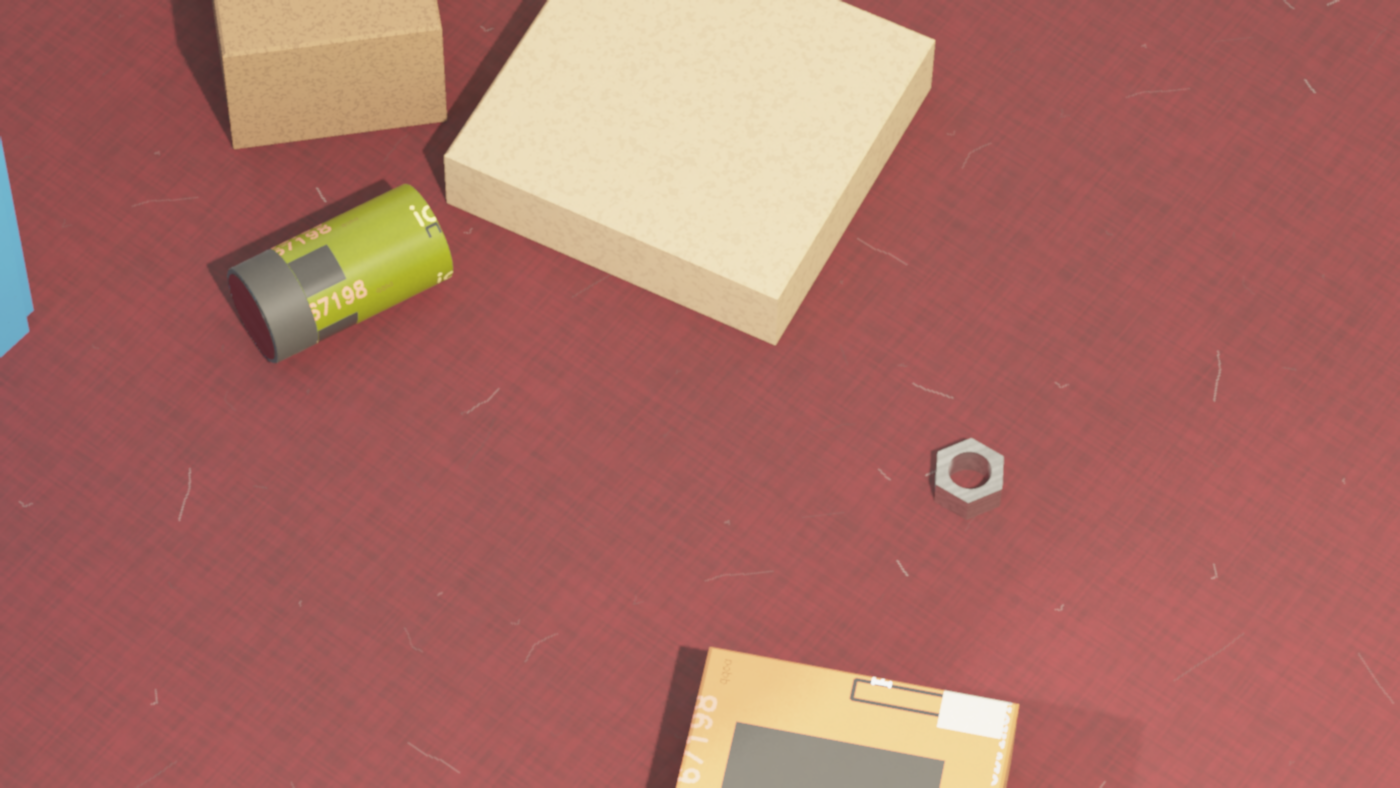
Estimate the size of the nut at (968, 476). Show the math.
True size ≈ 2.0 cm
Edge pixels: (966, 519), (971, 438)
Size in the image = sqrt((971 - 966)^2 + (519 - 438)^2) = 81 px
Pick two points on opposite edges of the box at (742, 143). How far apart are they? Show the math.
True size ≈ 9.6 cm
Edge pixels: (517, 46), (864, 196)
Size in the image = sqrt((864 - 517)^2 + (196 - 46)^2) = 378 px
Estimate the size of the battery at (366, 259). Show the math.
True size ≈ 5.4 cm
Edge pixels: (242, 321), (438, 224)
Size in the image = sqrt((438 - 242)^2 + (321 - 224)^2) = 219 px
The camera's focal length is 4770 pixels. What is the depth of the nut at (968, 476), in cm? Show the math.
Depth = focal length * true size / size in the image = 4770 * 2.0 / 81 = 117.8 cm
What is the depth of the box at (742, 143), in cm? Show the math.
Depth = focal length * true size / size in the image = 4770 * 9.6 / 378 = 121.1 cm
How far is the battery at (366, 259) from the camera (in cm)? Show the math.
Depth = focal length * true size / size in the image = 4770 * 5.4 / 219 = 117.6 cm
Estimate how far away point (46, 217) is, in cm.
120.5
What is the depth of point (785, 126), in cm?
119.6
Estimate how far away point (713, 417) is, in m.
1.175
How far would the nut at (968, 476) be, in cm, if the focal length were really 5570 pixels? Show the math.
Depth = focal length * true size / size in the image = 5570 * 2.0 / 81 = 137.5 cm
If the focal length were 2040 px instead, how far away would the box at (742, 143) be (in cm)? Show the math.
Depth = focal length * true size / size in the image = 2040 * 9.6 / 378 = 51.8 cm
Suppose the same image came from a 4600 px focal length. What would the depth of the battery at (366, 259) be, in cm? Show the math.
Depth = focal length * true size / size in the image = 4600 * 5.4 / 219 = 113.4 cm
